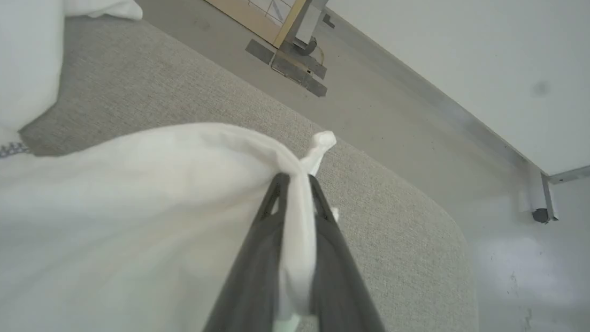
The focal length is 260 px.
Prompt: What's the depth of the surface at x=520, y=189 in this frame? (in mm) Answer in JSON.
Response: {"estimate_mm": 1062}

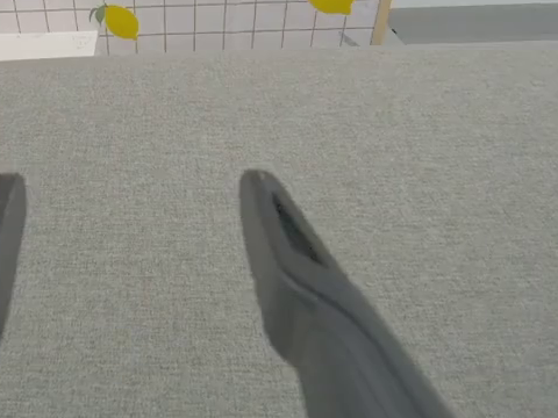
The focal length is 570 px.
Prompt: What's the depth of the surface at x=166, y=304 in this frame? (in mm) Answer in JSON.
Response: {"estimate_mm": 252}

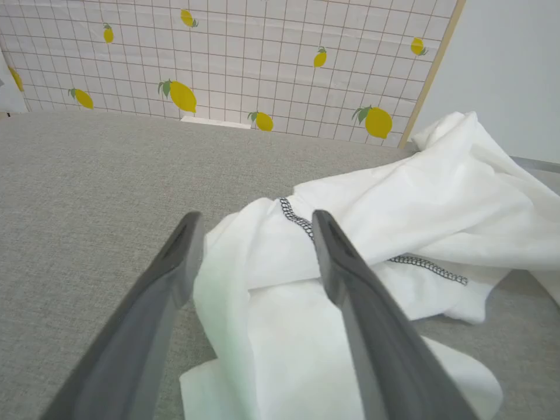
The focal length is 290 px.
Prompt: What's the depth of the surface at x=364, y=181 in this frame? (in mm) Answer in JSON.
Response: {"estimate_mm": 267}

